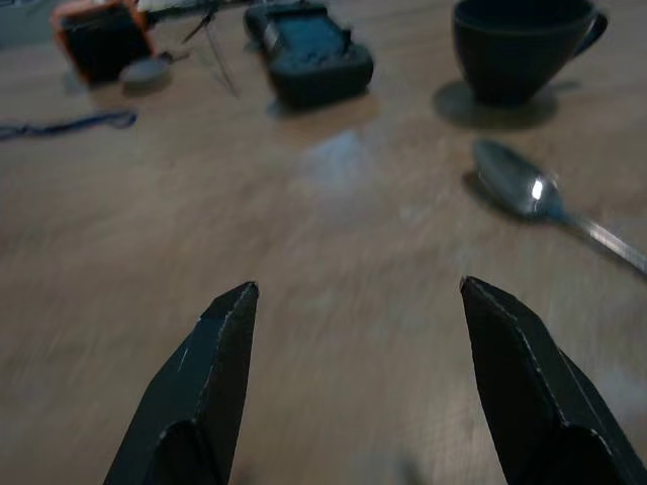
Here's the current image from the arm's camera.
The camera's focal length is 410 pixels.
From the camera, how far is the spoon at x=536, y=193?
Roughly 24.4 centimetres.
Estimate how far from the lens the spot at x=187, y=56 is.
Roughly 49.1 centimetres.
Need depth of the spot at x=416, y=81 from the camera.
Roughly 39.8 centimetres.
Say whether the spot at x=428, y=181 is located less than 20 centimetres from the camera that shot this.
No.
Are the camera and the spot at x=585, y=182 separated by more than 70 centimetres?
No.
